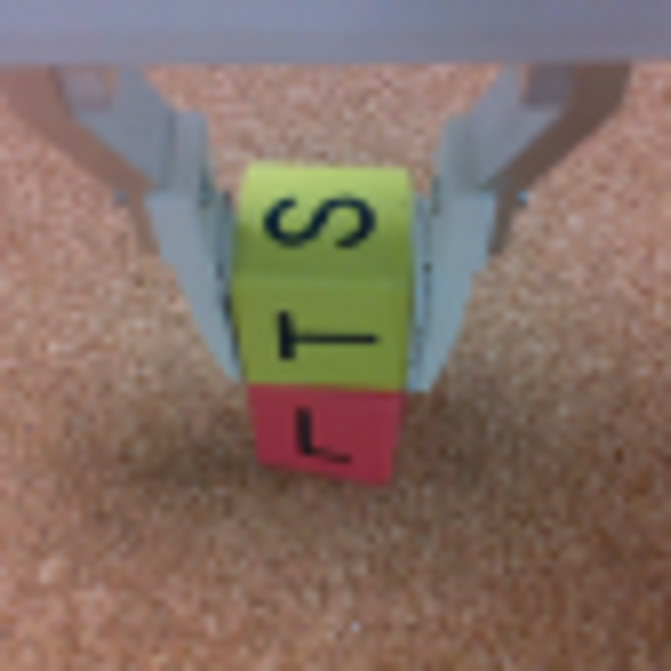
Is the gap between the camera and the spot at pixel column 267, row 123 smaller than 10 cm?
no
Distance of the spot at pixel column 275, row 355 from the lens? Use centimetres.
18.3 cm
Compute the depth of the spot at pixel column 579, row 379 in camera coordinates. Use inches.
8.8 in
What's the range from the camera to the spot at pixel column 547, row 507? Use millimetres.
199 mm
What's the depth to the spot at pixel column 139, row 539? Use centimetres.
19.8 cm
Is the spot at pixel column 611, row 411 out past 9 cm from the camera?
yes
